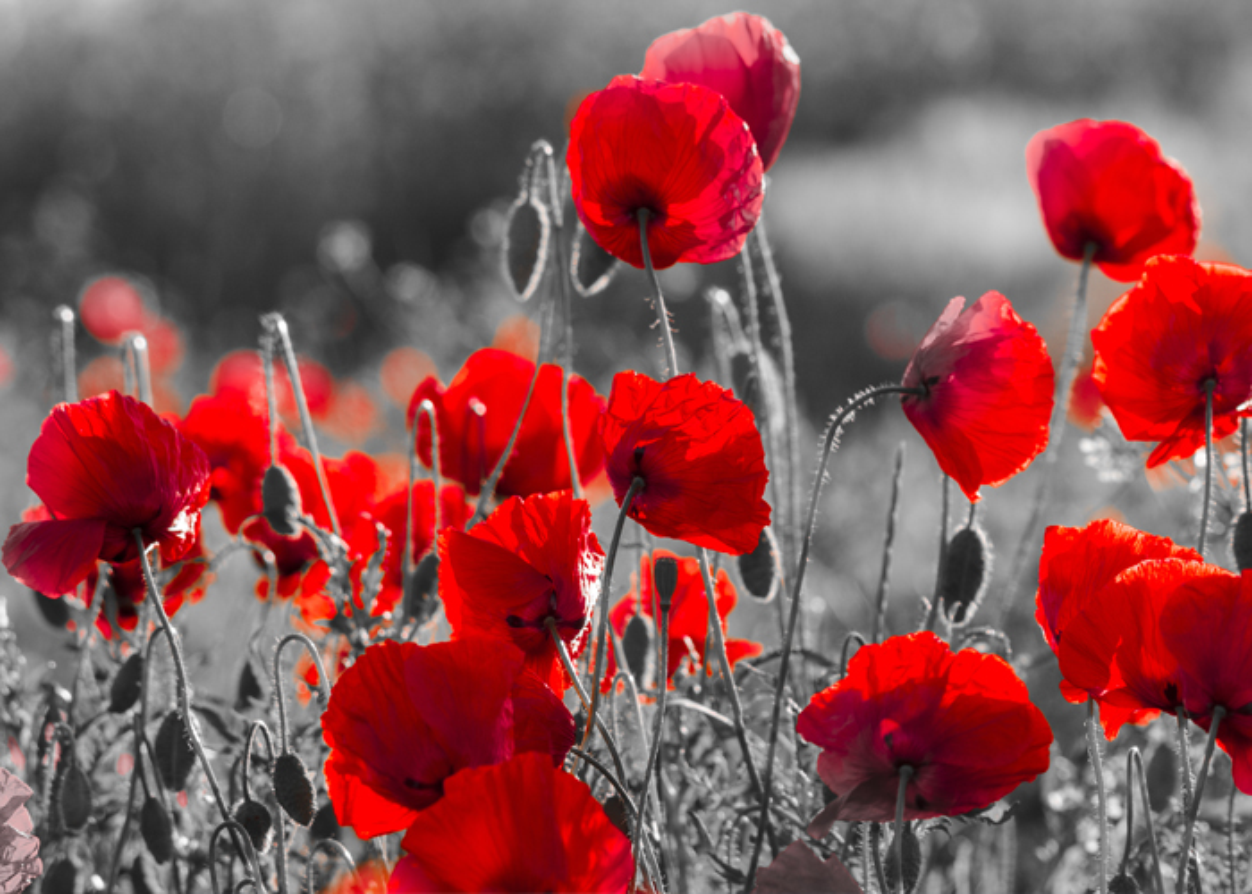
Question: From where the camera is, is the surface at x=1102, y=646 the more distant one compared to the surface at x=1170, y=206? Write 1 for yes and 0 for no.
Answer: 0

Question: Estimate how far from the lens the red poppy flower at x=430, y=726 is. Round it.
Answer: 47 cm.

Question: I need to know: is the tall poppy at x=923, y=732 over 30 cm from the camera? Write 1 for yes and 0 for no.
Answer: 1

